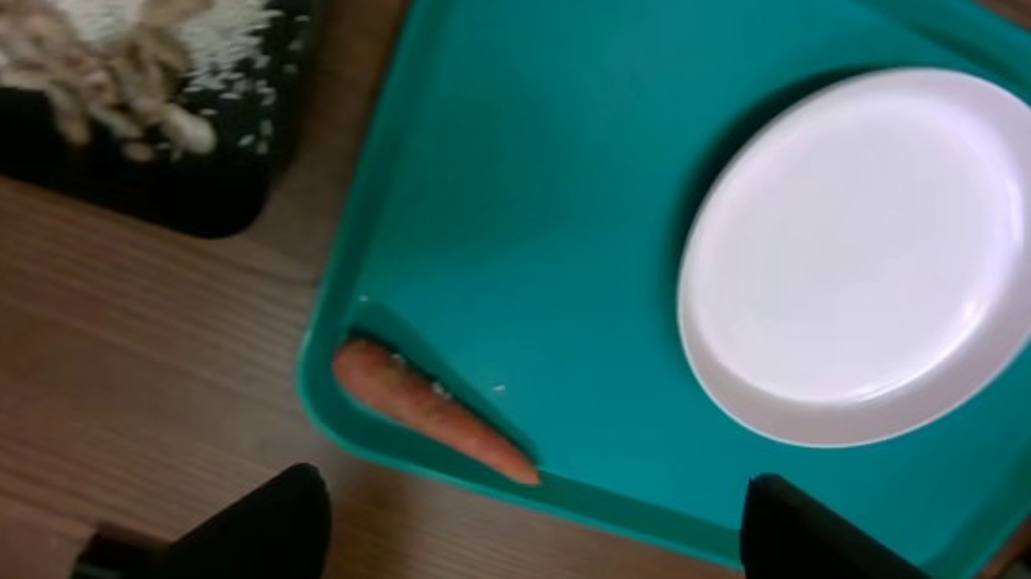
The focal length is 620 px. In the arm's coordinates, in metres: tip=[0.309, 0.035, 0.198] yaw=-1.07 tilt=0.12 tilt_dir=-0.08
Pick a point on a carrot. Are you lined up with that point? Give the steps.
Carrot: at (376, 376)
Spot straight below the gripper: (507, 199)
Gap right in the image ≈ -0.061 m
Gap up in the image ≈ -0.076 m
Image right, in the arm's axes = (cos(yaw), sin(yaw)) = (cos(-1.07), sin(-1.07)) = (0.480, -0.877)
Image up, in the arm's axes = (-sin(yaw), cos(yaw)) = (0.877, 0.480)
Move = gap right * image right + gap up * image up = -0.061 * (0.480, -0.877) + (-0.076) * (0.877, 0.480) = (-0.096, 0.017) m
Target = tip + move = (0.309, 0.035) + (-0.096, 0.017) = (0.213, 0.052) m
Length of the move = sqrt((-0.096)^2 + 0.017^2) = 0.097 m
Lined up (within 0.02 m)? 0.097 >= 0.02, so no
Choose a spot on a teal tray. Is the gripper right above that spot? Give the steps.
Teal tray: at (605, 52)
Spot straight below the gripper: (507, 199)
Gap right in the image ≈ 0.042 m
Gap up in the image ≈ 0.064 m
Image right, in the arm's axes = (cos(yaw), sin(yaw)) = (cos(-1.07), sin(-1.07)) = (0.480, -0.877)
Image up, in the arm's axes = (-sin(yaw), cos(yaw)) = (0.877, 0.480)
Move = gap right * image right + gap up * image up = 0.042 * (0.480, -0.877) + 0.064 * (0.877, 0.480) = (0.076, -0.006) m
Target = tip + move = (0.309, 0.035) + (0.076, -0.006) = (0.385, 0.029) m
Length of the move = sqrt(0.076^2 + (-0.006)^2) = 0.076 m
Lined up (within 0.02 m)? 0.076 >= 0.02, so no
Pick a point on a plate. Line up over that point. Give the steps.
Plate: at (881, 250)
Spot straight below the gripper: (507, 199)
Gap right in the image ≈ 0.181 m
Gap up in the image ≈ -0.025 m
Image right, in the arm's axes = (cos(yaw), sin(yaw)) = (cos(-1.07), sin(-1.07)) = (0.480, -0.877)
Image up, in the arm's axes = (-sin(yaw), cos(yaw)) = (0.877, 0.480)
Move = gap right * image right + gap up * image up = 0.181 * (0.480, -0.877) + (-0.025) * (0.877, 0.480) = (0.065, -0.171) m
Target = tip + move = (0.309, 0.035) + (0.065, -0.171) = (0.374, -0.136) m
Length of the move = sqrt(0.065^2 + (-0.171)^2) = 0.183 m
Lined up before moving (within 0.02 m)? 0.183 >= 0.02, so no
